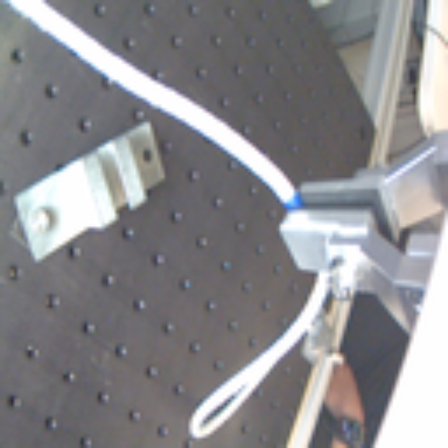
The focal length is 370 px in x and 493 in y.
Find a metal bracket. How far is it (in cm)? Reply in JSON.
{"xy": [89, 194], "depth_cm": 18.3}
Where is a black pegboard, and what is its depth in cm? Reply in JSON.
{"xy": [113, 341], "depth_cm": 21.7}
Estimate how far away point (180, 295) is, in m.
0.246
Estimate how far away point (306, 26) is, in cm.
32.2
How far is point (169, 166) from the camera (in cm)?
23.9
